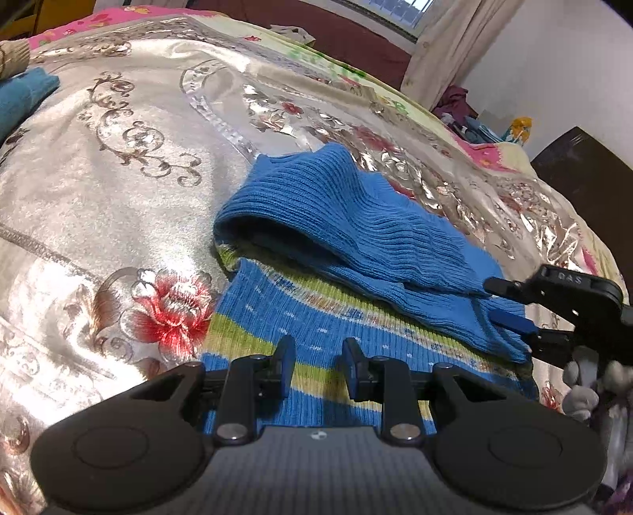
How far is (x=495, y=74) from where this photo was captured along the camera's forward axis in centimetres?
148.3

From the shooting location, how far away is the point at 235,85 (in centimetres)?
31.9

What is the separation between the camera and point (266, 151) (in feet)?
0.89

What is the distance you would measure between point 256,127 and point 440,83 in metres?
1.88

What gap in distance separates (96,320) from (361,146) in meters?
0.40

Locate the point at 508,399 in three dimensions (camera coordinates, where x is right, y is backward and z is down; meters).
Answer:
(0.054, -0.065, 0.036)

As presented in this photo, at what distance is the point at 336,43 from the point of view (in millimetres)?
1474

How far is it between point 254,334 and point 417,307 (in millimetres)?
121

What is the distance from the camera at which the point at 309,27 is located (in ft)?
4.61

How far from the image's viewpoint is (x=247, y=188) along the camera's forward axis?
0.16 m

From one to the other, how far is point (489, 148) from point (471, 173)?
2.012 ft

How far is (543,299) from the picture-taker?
0.18 m

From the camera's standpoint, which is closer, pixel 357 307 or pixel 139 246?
pixel 139 246

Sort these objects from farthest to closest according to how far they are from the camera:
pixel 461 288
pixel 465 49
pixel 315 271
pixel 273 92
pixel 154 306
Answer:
pixel 465 49 → pixel 273 92 → pixel 461 288 → pixel 315 271 → pixel 154 306

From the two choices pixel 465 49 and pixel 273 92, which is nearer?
pixel 273 92

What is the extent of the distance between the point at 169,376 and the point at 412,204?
1.016ft

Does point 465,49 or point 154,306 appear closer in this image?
point 154,306

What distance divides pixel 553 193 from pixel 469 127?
86.9cm

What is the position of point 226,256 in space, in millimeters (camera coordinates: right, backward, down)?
(-53, -166, -11)

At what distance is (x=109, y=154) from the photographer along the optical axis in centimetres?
16.1

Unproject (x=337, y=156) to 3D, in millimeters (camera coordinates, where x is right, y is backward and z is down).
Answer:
(14, -197, -84)

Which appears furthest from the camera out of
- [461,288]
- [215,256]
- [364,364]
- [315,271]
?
[461,288]

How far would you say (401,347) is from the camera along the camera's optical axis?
0.624 ft
